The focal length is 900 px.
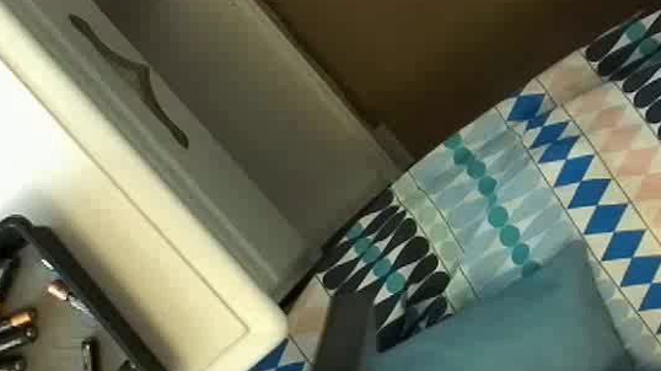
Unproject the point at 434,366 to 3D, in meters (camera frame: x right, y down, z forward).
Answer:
(0.075, 0.131, 0.644)

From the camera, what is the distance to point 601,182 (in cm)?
68.2

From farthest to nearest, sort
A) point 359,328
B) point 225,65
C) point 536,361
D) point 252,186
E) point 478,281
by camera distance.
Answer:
point 225,65
point 252,186
point 478,281
point 536,361
point 359,328

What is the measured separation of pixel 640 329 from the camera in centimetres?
67.3

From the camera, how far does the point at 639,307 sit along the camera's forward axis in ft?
2.199

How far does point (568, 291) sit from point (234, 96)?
0.662 meters

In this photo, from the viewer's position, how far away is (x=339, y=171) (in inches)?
46.74

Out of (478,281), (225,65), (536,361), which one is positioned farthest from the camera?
(225,65)

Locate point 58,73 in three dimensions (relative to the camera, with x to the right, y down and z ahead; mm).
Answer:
(-187, -78, 663)

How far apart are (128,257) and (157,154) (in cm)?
7.9

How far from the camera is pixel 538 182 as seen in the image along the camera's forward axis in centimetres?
70.9

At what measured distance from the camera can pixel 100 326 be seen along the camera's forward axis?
0.684 m

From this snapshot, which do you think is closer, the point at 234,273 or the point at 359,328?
the point at 359,328

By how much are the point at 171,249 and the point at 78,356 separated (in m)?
0.113

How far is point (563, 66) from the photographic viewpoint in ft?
2.610

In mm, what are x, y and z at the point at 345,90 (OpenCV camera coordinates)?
(25, -139, 1326)

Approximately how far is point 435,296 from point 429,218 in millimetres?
70

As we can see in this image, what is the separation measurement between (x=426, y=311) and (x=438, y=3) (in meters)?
0.660

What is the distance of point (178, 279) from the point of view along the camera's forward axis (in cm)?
66.5

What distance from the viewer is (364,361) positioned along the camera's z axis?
13.6 centimetres

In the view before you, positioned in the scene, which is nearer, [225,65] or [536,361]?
[536,361]

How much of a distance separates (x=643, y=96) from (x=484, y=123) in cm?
15.2

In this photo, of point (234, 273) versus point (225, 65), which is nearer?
point (234, 273)
